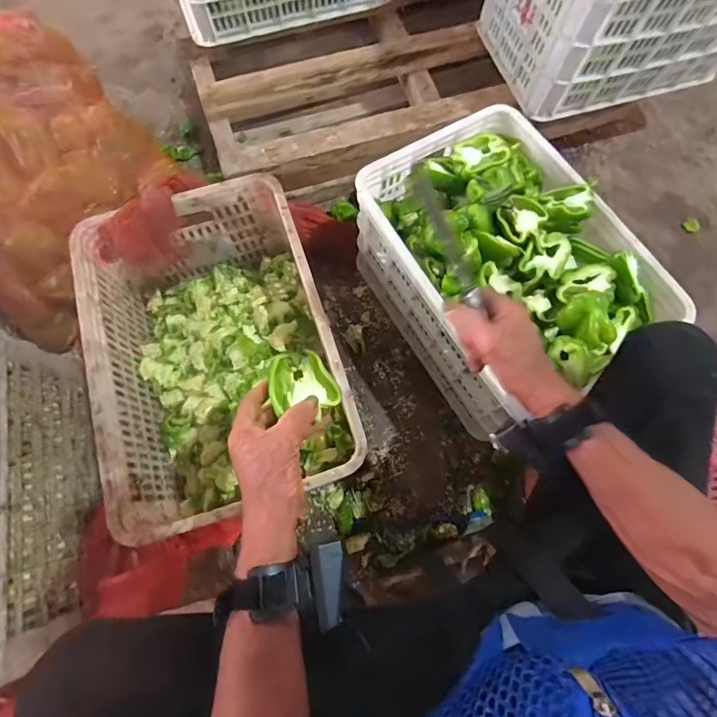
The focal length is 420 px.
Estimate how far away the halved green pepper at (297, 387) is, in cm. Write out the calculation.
Opposite edges: (267, 387), (339, 387)
Real span ≈ 7.6 cm
Span in pixels = 339 - 267 = 72 px
Depth = focal length · real span / span in pixels = 420 · 7.6 / 72 = 44.3 cm
